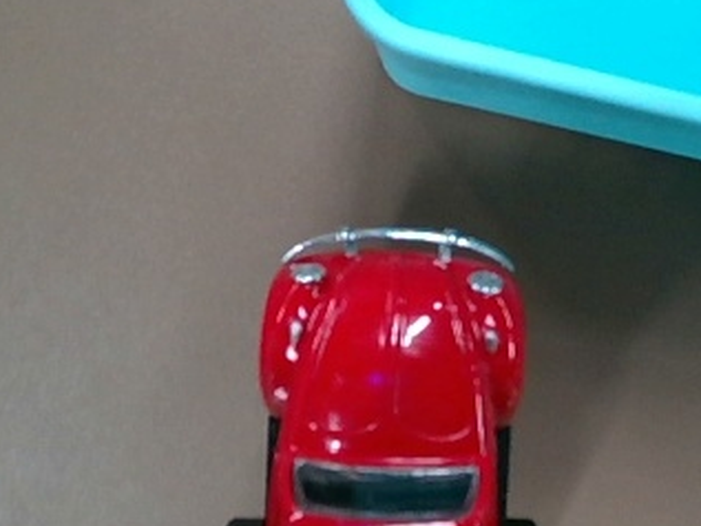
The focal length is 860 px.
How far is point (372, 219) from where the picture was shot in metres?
0.224

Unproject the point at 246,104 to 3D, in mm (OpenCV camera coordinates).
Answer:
(-26, -41, 223)

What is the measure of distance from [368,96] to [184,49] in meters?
0.048

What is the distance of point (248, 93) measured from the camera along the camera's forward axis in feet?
0.732

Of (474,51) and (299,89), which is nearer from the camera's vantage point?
(474,51)

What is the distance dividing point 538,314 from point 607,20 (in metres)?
0.081

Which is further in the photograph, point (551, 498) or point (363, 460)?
point (551, 498)

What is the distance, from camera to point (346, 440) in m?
0.133

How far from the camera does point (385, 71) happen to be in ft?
0.731

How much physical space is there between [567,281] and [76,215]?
12.8 centimetres

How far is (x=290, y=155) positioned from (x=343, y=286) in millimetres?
88

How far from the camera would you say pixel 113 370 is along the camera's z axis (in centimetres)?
22.7

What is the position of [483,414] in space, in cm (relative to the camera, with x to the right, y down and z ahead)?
(2.1, 2.4, 13.5)

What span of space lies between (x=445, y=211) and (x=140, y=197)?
0.257 feet

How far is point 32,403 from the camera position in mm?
227

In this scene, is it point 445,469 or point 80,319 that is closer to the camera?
point 445,469

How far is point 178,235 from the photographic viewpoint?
0.738ft

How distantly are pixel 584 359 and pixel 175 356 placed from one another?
10.8 cm

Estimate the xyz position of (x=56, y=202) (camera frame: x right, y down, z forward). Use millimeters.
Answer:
(-74, -15, 224)

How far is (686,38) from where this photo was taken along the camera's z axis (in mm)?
222

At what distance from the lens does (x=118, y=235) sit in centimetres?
22.5
